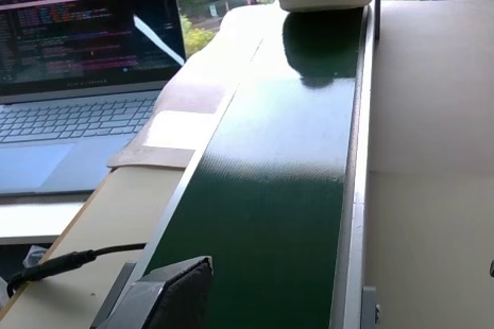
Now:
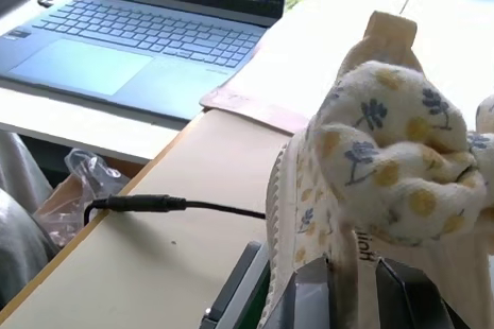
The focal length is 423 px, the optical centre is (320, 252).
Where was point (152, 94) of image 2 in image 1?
[76, 175]
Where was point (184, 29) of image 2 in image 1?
[100, 110]
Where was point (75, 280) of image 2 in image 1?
out of view
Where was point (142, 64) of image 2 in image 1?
[66, 151]
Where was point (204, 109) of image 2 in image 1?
[112, 170]
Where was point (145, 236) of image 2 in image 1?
[64, 295]
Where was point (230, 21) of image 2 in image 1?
[142, 92]
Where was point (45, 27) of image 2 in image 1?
out of view
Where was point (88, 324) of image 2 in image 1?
out of view
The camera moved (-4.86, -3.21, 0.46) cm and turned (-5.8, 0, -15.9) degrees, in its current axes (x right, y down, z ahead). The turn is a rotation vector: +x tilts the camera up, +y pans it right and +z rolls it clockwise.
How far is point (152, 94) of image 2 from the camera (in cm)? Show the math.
Match in image 1: (76, 175)
Lens distortion: small
Corrected for the turn = (76, 175) rotated by (5.8, 0, 15.9) degrees = (106, 64)
Parallax in x = 106 - 152 = -46 px
Pixels from centre = 106 - 320 = -214 px
Depth = (focal length · move right - pixels from centre · move ahead) / parallax = (423 · (-4.86) - (-214) · 0.46) / (-46) = (-2055.78 - (-98.44)) / (-46) = -1957.34 / (-46) = 42.6 cm
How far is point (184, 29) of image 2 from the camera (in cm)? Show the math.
Match in image 1: (100, 110)
Lens distortion: small
Corrected for the turn = (100, 110) rotated by (5.8, 0, 15.9) degrees = (145, 2)
Parallax in x = 145 - 184 = -39 px
Pixels from centre = 145 - 320 = -175 px
Depth = (focal length · move right - pixels from centre · move ahead) / parallax = (423 · (-4.86) - (-175) · 0.46) / (-39) = (-2055.78 - (-80.5)) / (-39) = -1975.28 / (-39) = 50.6 cm
